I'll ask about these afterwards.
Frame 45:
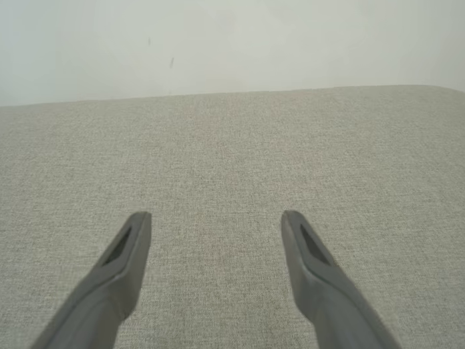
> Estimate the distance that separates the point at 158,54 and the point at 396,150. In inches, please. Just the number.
16.1
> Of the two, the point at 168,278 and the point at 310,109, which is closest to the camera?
point at 168,278
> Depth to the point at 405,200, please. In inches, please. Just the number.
9.5
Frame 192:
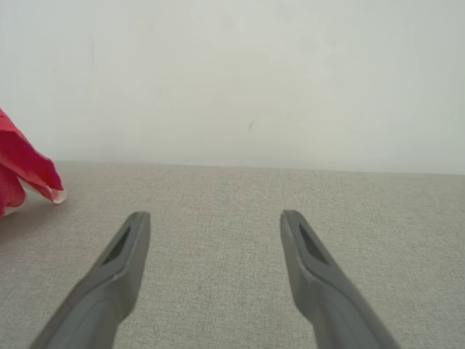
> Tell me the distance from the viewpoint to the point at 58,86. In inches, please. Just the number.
22.3
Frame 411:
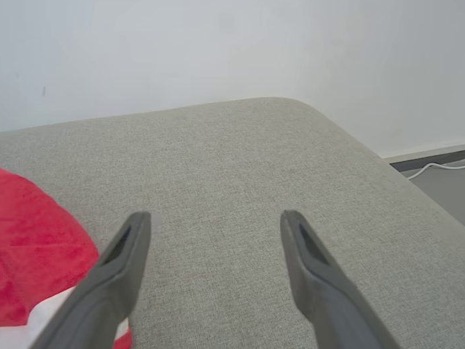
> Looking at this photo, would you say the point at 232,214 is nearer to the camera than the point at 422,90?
Yep
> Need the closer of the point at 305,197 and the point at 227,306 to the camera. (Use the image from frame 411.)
point at 227,306
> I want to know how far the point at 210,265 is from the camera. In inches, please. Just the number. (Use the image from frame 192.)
10.8
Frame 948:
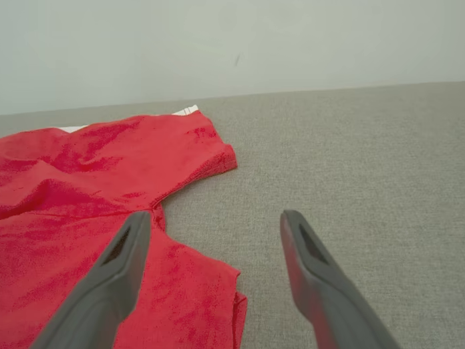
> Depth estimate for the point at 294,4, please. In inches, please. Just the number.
20.5
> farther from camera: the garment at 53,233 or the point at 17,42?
point at 17,42
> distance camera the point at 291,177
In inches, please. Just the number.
11.3
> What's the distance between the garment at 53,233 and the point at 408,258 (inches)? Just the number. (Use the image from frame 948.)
10.3
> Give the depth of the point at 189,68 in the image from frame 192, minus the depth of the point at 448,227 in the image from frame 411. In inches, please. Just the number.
8.3
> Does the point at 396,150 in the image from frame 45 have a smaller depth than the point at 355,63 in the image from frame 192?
Yep
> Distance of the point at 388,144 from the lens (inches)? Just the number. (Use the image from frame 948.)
12.3
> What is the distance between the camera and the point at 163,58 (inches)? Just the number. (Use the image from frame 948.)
23.4
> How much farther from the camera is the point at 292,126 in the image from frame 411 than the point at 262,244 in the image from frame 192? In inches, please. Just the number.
5.9
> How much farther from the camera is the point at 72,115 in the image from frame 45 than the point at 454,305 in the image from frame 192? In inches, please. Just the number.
5.1
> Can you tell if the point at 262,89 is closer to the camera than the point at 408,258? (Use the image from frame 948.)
Nope
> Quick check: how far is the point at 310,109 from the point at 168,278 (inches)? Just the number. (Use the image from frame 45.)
10.1
